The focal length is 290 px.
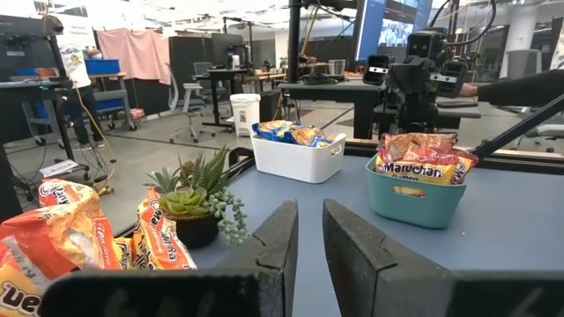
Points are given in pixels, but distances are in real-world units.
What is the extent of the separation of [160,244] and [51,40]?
3115 millimetres

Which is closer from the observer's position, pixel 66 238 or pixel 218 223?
pixel 66 238

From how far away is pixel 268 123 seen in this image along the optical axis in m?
0.69

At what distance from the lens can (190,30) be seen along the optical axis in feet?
16.83

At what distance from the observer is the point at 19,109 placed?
343.1 centimetres

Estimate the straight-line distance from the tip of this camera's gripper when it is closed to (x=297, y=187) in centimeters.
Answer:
48.2

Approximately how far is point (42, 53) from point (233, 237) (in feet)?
10.25

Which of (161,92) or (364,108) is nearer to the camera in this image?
(364,108)

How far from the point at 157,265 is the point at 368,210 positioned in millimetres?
364

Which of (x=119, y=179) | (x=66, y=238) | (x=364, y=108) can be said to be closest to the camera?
(x=66, y=238)

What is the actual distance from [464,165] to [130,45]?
5.65 metres

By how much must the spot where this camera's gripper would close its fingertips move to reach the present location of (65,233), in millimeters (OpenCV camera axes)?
(-159, 30, 83)

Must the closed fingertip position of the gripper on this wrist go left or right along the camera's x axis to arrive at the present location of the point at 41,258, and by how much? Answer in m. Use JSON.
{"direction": "left", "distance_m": 0.165}

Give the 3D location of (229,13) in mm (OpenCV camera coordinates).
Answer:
(-980, -2631, 5057)

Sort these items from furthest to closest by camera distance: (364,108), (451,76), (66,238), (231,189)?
(364,108) → (231,189) → (451,76) → (66,238)

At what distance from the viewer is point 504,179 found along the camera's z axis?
588mm

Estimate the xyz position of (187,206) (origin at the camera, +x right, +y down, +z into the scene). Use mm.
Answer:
(-126, 59, 370)

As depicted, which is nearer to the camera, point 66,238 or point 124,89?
point 66,238

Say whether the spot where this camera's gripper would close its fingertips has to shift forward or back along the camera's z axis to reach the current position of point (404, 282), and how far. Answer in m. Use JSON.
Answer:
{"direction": "back", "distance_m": 0.061}

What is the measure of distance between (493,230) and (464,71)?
0.26 meters

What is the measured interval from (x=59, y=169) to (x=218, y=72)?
2425 mm

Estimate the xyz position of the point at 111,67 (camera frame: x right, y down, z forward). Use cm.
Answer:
(-256.3, -139.1, 418.9)

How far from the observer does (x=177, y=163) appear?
10.650 feet

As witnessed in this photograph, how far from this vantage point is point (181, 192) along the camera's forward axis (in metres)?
0.40

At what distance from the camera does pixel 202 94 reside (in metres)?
4.70

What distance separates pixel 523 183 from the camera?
56.1 centimetres

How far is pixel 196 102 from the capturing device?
4679mm
